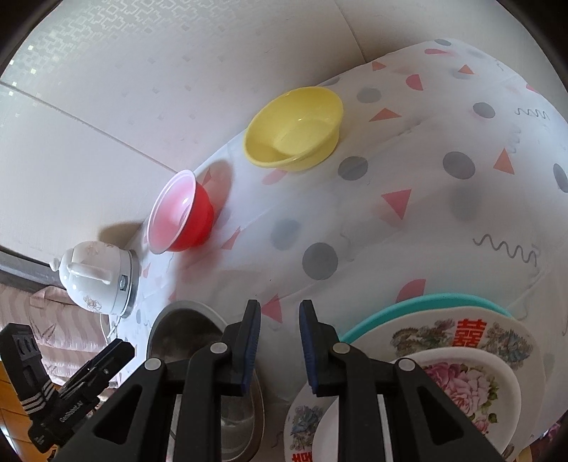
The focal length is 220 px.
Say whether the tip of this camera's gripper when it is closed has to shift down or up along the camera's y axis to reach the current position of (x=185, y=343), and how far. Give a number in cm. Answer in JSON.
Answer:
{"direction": "down", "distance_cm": 5.8}

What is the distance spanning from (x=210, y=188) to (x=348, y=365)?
0.887ft

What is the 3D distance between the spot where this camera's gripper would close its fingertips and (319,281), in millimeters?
45

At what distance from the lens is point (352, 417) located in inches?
1.72

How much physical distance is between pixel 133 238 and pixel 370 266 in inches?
18.36

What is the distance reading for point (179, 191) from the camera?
0.278m

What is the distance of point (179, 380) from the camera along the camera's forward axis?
2.48 inches

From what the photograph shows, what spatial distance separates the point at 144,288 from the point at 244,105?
322mm

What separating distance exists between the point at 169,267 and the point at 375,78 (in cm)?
36.8

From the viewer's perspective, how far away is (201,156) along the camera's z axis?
316 millimetres

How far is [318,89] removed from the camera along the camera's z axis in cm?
18.4

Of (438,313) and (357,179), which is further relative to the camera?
(357,179)

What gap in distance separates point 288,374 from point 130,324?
0.340m

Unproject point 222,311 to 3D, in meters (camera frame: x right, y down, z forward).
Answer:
(-0.055, 0.064, 0.201)

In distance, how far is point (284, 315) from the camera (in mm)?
168

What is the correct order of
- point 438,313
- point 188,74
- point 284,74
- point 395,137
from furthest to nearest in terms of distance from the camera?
point 284,74
point 188,74
point 395,137
point 438,313

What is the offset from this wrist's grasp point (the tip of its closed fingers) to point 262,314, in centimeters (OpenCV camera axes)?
(-1.4, 2.2, 5.0)

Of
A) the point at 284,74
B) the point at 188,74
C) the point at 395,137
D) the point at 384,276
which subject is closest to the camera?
the point at 384,276

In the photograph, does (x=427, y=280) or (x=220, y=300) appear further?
(x=220, y=300)

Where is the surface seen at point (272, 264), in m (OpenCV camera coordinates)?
(-0.005, 0.016, 0.187)

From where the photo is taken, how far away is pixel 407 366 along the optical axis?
0.062 m

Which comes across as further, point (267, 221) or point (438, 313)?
point (267, 221)

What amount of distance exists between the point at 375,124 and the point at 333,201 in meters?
0.094

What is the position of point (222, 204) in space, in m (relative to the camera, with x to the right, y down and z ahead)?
(-0.066, -0.049, 0.253)

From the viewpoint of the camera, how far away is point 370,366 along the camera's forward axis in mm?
64

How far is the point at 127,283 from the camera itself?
0.334 m

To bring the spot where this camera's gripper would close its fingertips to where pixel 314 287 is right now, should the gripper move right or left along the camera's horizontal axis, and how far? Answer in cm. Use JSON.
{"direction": "right", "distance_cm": 2.6}
